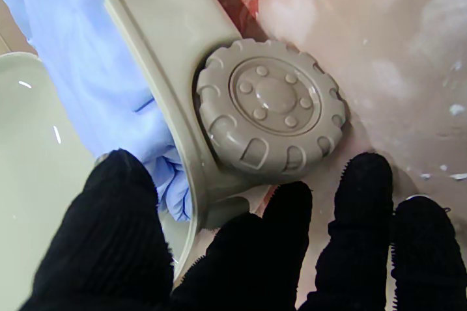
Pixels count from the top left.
**What width must the gripper clear to close on the wheel located at (271, 106)?**
0.055 m.

**Estimate the distance between the camera and the wheel located at (271, 106).**
0.125 m.

